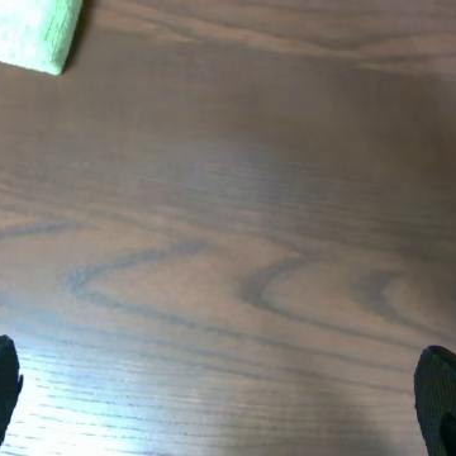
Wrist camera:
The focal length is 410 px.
Straight-line range from the fingertips to the cloth at (17,32): three hundred sixty millimetres.
